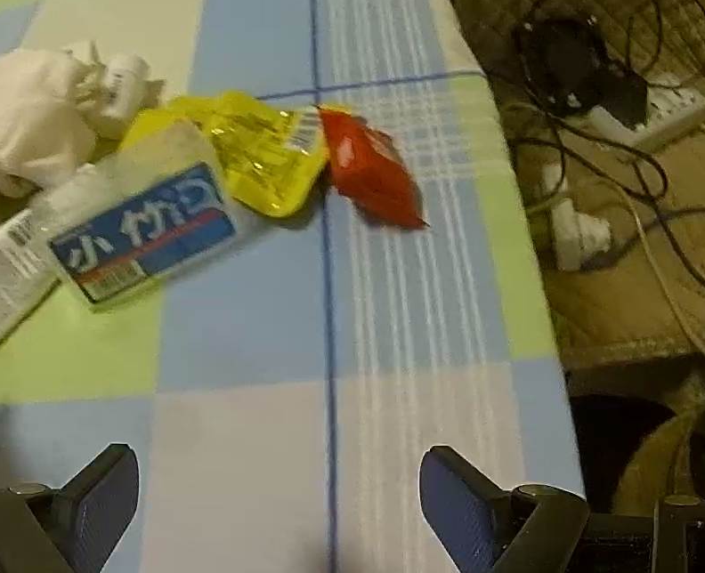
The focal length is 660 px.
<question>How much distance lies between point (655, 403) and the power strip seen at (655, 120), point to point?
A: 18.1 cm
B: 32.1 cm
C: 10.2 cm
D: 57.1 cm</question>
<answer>B</answer>
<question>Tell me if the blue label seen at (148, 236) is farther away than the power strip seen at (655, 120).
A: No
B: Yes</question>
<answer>A</answer>
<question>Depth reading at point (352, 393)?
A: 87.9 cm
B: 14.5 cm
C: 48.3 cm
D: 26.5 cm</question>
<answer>D</answer>
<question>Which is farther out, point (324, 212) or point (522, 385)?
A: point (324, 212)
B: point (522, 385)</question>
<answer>A</answer>
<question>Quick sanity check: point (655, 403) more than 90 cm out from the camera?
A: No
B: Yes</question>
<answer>A</answer>
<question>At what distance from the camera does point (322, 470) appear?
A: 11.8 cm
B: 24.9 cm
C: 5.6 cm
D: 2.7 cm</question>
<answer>B</answer>
